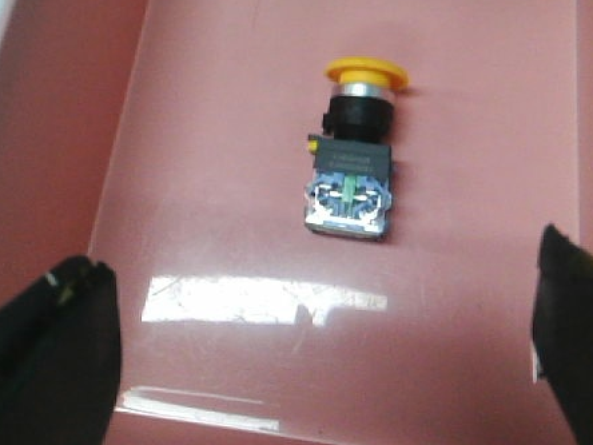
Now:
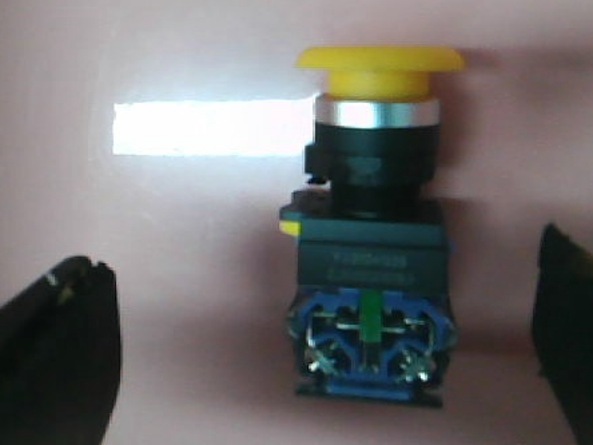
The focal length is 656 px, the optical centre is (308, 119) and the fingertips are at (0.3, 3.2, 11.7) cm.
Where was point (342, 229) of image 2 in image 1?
[339, 143]
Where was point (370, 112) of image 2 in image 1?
[361, 89]
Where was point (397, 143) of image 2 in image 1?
[372, 104]
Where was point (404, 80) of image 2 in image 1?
[378, 77]
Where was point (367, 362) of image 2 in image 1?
[344, 212]
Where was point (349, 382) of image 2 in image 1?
[334, 221]
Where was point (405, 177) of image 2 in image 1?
[374, 122]
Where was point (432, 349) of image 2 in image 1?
[378, 207]
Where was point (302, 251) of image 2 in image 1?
[317, 154]
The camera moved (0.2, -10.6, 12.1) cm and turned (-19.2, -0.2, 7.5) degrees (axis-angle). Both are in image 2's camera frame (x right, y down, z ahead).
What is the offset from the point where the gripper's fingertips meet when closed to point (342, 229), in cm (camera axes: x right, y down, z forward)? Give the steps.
Match in image 1: (339, 143)
Lens distortion: small
With the camera's turn undone = (339, 143) rotated by (19.2, 0.2, -7.5) degrees = (331, -87)
Disparity in y = -87 - 229 = -316 px
Pixels from centre = -87 - 119 = -206 px
Depth = (focal length * move down - pixels from centre * move ahead) / disparity = (656 * (-10.6) - (-206) * 12.1) / (-316) = (-6953.6 - (-2492.6)) / (-316) = -4461 / (-316) = 14.1 cm
Right of the camera = (x - centre x) * depth / focal length = (342 - 308) * 14.1 / 656 = 0.7 cm
Down from the camera = (y - centre y) * depth / focal length = (229 - 119) * 14.1 / 656 = 2.4 cm
From the fingertips = (right, down, depth) - fingertips = (0.7, 2.4, 14.1) - (0.3, 3.2, 11.7) = (0.4, -0.8, 2.4) cm
Between the fingers? no
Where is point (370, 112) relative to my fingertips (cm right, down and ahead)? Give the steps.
Match in image 1: (361, 89)
Lens distortion: small
With the camera's turn undone = (361, 89) rotated by (19.2, 0.2, -7.5) degrees = (348, -151)
Disparity in y = -151 - 112 = -263 px
Pixels from centre = -151 - 119 = -270 px
Depth = (focal length * move down - pixels from centre * move ahead) / disparity = (656 * (-10.6) - (-270) * 12.1) / (-263) = (-6953.6 - (-3267)) / (-263) = -3686.6 / (-263) = 14.0 cm
Right of the camera = (x - centre x) * depth / focal length = (370 - 308) * 14.0 / 656 = 1.3 cm
Down from the camera = (y - centre y) * depth / focal length = (112 - 119) * 14.0 / 656 = -0.1 cm
From the fingertips = (right, down, depth) - fingertips = (1.3, -0.1, 14.0) - (0.3, 3.2, 11.7) = (1.0, -3.3, 2.3) cm
Between the fingers? no
